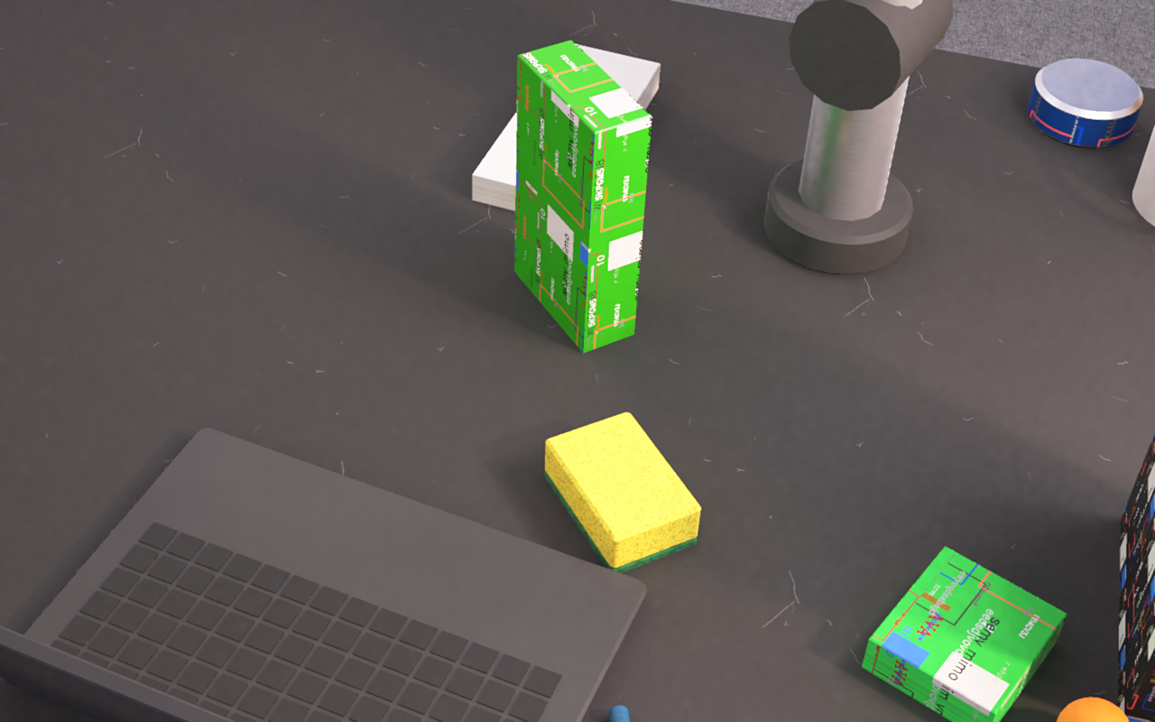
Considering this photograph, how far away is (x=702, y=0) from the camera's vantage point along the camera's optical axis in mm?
3202

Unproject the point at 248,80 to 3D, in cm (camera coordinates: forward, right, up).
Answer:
(133.1, -26.7, 22.8)

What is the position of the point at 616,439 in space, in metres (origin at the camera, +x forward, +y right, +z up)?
(1.002, 0.024, -0.048)

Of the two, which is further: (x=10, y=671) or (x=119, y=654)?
(x=119, y=654)

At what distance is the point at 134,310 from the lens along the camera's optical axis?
112.2cm

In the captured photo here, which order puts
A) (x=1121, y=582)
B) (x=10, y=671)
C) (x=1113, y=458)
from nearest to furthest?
(x=10, y=671)
(x=1121, y=582)
(x=1113, y=458)

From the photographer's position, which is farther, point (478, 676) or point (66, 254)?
point (66, 254)

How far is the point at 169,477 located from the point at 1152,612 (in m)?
0.571

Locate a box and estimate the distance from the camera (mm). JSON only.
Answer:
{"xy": [579, 192], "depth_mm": 1029}

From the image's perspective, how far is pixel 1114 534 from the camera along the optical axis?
100.5 cm

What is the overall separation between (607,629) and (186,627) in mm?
235

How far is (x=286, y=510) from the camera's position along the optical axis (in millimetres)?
979

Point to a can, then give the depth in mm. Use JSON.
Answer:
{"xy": [1085, 103], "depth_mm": 1289}

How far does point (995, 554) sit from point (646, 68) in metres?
0.523

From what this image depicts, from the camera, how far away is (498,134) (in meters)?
1.290

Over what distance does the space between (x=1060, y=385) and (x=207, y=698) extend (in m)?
0.592

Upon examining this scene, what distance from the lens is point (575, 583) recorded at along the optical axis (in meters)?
0.946

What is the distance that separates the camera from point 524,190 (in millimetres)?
1103

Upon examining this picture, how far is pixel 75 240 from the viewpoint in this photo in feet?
3.854
